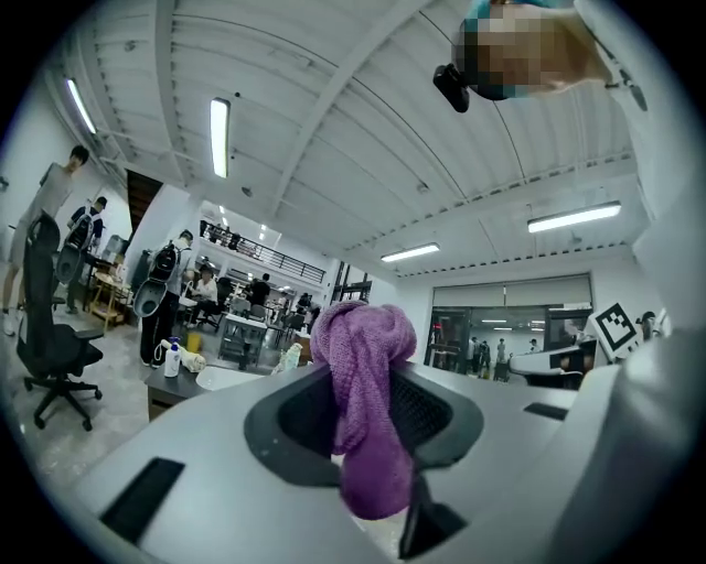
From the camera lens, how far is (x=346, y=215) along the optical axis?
2.708 m

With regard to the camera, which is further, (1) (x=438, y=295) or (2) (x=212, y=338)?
(1) (x=438, y=295)

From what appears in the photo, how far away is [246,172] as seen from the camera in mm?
2000

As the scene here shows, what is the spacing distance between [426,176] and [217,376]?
247.3cm

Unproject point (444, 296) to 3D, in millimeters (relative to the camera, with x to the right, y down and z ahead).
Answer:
(2214, 404, 3974)

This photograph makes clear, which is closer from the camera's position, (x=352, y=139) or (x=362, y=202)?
(x=352, y=139)

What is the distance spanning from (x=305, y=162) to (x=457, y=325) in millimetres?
4322

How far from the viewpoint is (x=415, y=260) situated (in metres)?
3.709

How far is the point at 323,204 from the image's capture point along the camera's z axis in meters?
2.534

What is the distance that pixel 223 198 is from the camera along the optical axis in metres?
2.489

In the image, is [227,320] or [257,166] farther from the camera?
[227,320]

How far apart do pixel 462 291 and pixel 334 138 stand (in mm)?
3936

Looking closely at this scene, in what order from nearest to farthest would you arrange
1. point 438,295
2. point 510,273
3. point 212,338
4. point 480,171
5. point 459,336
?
point 480,171
point 212,338
point 510,273
point 459,336
point 438,295

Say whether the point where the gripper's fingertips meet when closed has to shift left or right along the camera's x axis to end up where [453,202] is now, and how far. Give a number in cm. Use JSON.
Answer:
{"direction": "right", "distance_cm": 123.5}

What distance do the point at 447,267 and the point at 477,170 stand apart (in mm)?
2593

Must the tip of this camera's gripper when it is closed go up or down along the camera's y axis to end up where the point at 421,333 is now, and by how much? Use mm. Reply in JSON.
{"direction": "down", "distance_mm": 1266}

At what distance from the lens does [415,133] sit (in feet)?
3.925

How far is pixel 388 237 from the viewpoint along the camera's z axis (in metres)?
2.981

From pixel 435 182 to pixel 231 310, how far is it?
3.966 meters

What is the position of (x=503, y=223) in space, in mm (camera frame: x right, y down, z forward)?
(2085, -830, 1859)

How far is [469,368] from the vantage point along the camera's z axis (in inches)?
120.49

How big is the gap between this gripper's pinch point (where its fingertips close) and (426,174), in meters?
2.092

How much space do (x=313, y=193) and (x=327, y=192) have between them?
22.4 centimetres

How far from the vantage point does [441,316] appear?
3890 mm

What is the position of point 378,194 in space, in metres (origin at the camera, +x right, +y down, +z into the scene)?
(0.294, -1.173, 2.096)

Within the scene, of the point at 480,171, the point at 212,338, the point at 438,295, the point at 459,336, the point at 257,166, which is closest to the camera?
the point at 480,171

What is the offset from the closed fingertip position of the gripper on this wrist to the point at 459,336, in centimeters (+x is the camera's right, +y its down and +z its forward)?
(237.0, 124.0, 332.2)
